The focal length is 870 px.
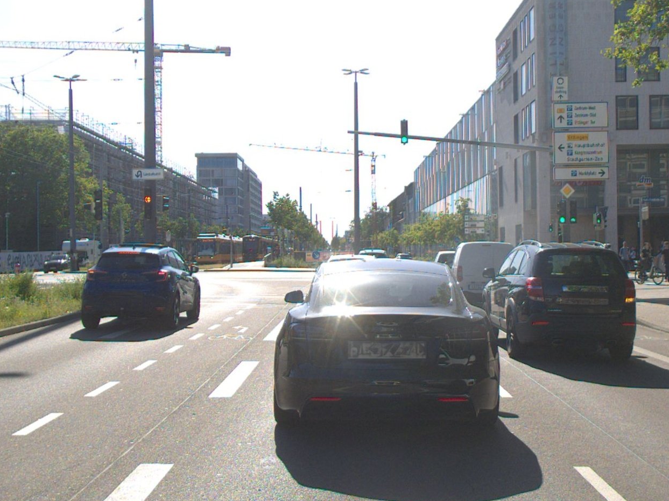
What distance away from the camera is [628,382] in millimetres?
10553

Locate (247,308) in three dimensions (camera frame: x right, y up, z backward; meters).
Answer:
(-2.29, -1.46, -22.98)

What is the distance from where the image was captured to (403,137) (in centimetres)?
3186

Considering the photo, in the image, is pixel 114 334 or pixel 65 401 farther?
pixel 114 334

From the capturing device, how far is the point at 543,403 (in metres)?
8.92

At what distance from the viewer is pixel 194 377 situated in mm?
10856

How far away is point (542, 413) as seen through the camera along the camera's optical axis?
8.41 metres

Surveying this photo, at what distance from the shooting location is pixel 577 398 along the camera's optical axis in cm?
924

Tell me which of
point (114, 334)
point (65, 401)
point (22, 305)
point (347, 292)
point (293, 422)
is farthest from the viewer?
point (22, 305)

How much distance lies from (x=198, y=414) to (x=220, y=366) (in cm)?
331

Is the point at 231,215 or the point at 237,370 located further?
the point at 231,215

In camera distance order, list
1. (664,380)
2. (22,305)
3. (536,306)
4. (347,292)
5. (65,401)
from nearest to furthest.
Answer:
1. (347,292)
2. (65,401)
3. (664,380)
4. (536,306)
5. (22,305)

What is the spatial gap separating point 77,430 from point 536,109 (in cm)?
6244

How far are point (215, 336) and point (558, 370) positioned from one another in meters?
6.66

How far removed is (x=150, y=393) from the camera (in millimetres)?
9522

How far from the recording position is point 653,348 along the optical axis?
14326 millimetres

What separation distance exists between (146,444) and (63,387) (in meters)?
3.20

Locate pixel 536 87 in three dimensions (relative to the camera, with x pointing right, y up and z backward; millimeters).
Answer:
(15584, 12023, -66269)

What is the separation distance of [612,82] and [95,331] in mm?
57208

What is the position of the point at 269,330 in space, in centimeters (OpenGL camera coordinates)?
(-126, -150, -1707)

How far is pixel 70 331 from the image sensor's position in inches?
650

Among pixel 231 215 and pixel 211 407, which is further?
pixel 231 215

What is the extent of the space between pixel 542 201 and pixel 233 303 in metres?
45.5
